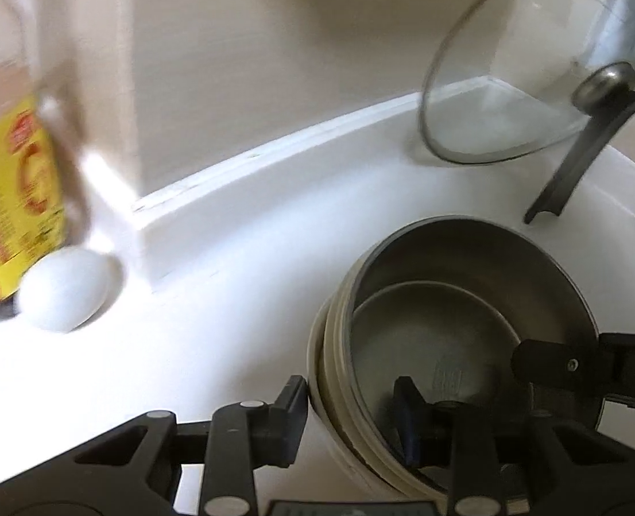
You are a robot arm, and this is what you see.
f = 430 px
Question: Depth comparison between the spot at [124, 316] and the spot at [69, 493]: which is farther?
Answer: spot at [124, 316]

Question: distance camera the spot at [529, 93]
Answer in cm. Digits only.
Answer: 47.0

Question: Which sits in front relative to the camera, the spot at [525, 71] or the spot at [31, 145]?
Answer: spot at [31, 145]

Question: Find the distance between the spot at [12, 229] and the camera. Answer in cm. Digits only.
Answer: 18.8

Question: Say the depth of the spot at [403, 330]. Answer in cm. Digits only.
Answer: 18.5

